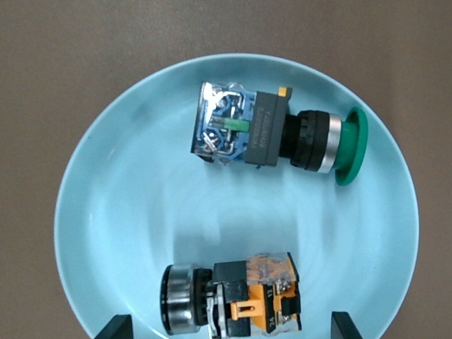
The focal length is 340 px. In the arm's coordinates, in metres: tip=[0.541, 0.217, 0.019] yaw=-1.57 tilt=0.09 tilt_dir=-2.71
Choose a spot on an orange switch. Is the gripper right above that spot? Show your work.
Orange switch: at (235, 298)
Where the gripper would land: (234, 319)
Offset right in the image ≈ 0.001 m
Offset up in the image ≈ 0.014 m
Image right, in the arm's axes = (cos(yaw), sin(yaw)) = (cos(-1.57), sin(-1.57)) = (0.001, -1.000)
Image up, in the arm's axes = (-sin(yaw), cos(yaw)) = (1.000, 0.001)
Move = offset right × image right + offset up × image up = 0.001 × (0.001, -1.000) + 0.014 × (1.000, 0.001) = (0.014, -0.001) m
Goal = tip + move = (0.541, 0.217) + (0.014, -0.001) = (0.555, 0.216) m
Length of the move = √(0.014² + (-0.001)²) = 0.014 m
Lined up (within 0.02 m)? 0.014 < 0.02, so yes
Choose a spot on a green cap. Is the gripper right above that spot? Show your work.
Green cap: at (351, 148)
Where the gripper would land: (234, 319)
Offset right in the image ≈ 0.057 m
Offset up in the image ≈ 0.082 m
Image right, in the arm's axes = (cos(yaw), sin(yaw)) = (cos(-1.57), sin(-1.57)) = (0.001, -1.000)
Image up, in the arm's axes = (-sin(yaw), cos(yaw)) = (1.000, 0.001)
Move = offset right × image right + offset up × image up = 0.057 × (0.001, -1.000) + 0.082 × (1.000, 0.001) = (0.082, -0.057) m
Goal = tip + move = (0.541, 0.217) + (0.082, -0.057) = (0.623, 0.160) m
Length of the move = √(0.082² + (-0.057)²) = 0.100 m
Lined up (within 0.02 m)? 0.100 ≥ 0.02, so no
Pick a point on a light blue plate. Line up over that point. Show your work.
Light blue plate: at (131, 207)
Where the gripper would land: (234, 319)
Offset right in the image ≈ -0.055 m
Offset up in the image ≈ 0.052 m
Image right, in the arm's axes = (cos(yaw), sin(yaw)) = (cos(-1.57), sin(-1.57)) = (0.001, -1.000)
Image up, in the arm's axes = (-sin(yaw), cos(yaw)) = (1.000, 0.001)
Move = offset right × image right + offset up × image up = -0.055 × (0.001, -1.000) + 0.052 × (1.000, 0.001) = (0.052, 0.055) m
Goal = tip + move = (0.541, 0.217) + (0.052, 0.055) = (0.593, 0.272) m
Length of the move = √(0.052² + 0.055²) = 0.076 m
Already lined up (within 0.02 m)? 0.076 ≥ 0.02, so no
